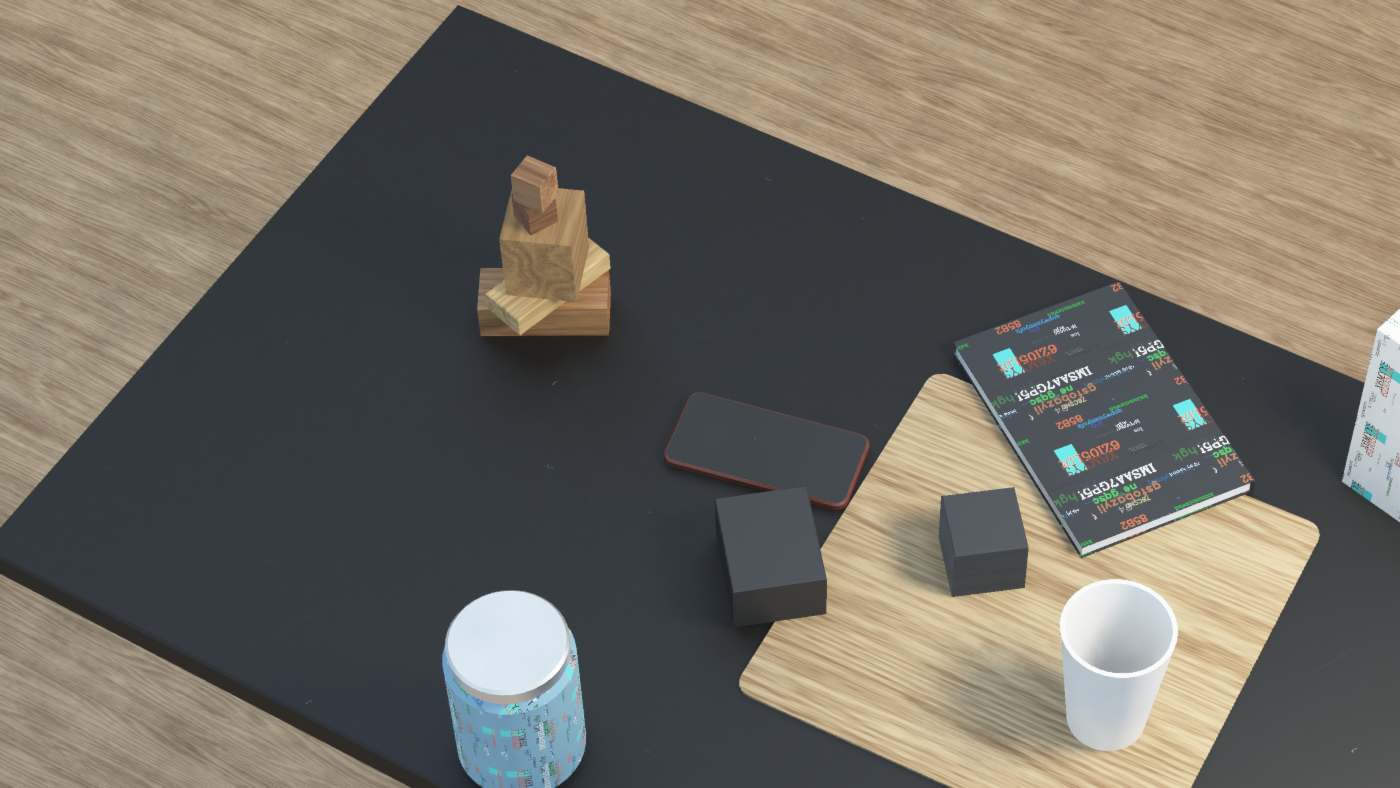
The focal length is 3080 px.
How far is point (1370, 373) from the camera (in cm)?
212.6
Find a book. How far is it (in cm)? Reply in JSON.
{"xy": [1102, 419], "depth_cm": 225.2}
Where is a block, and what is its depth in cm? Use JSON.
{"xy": [534, 184], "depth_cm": 220.5}
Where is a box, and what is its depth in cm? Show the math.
Pixel: (770, 556)
Edges: (762, 492), (780, 620)
Apparent size = sqrt((780 - 762)**2 + (620 - 492)**2) = 129 px
True size ~ 9.2 cm
Distance = focal length * true size / apparent size = 3080 * 9.2 / 129 = 219.7 cm
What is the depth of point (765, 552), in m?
2.15
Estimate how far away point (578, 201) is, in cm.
226.4
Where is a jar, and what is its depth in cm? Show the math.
Pixel: (514, 691)
Edges: (448, 697), (579, 683)
Apparent size = sqrt((579 - 448)**2 + (697 - 683)**2) = 132 px
True size ~ 8.6 cm
Distance = focal length * true size / apparent size = 3080 * 8.6 / 132 = 200.7 cm
